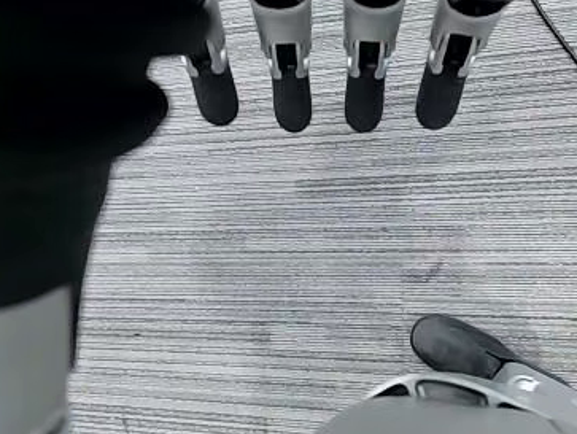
| pixel (561, 21) camera distance | 551 millimeters |
| farther object (pixel (209, 88) | pixel (393, 188)) | pixel (393, 188) |
| range to pixel (367, 13) | 147 millimeters |
| sensor-to-pixel (307, 399) distance | 588 millimeters |
| pixel (255, 391) observed depth | 613 millimeters |
